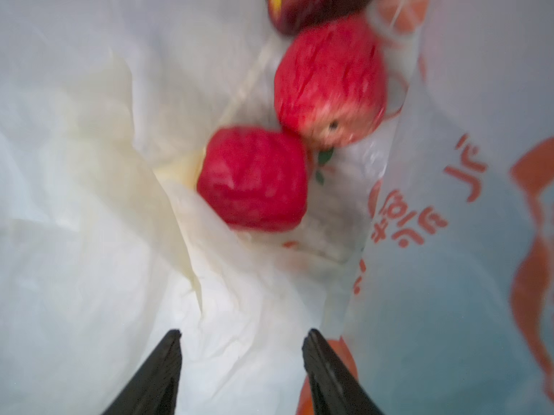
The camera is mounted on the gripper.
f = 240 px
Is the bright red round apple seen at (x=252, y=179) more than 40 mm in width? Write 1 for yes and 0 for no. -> 1
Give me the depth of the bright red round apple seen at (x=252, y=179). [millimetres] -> 135 mm.
